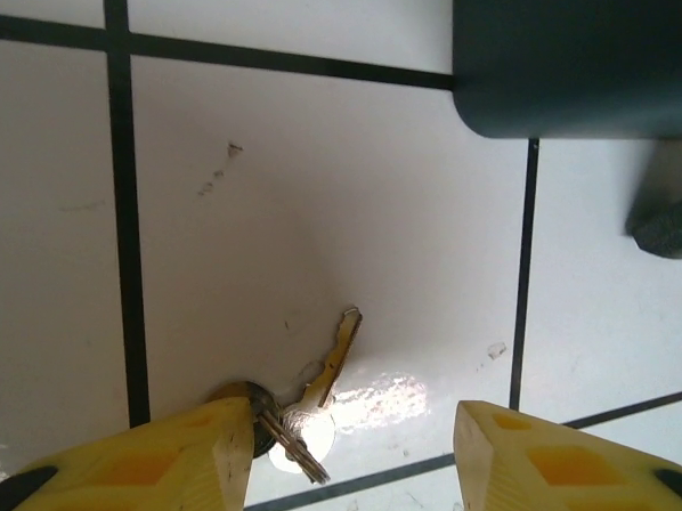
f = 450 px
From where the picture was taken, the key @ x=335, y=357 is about 4.2 in away.
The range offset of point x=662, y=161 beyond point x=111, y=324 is 2.1 in.
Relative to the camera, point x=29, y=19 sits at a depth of 3.0 in.
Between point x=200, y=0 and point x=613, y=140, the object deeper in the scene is point x=613, y=140.
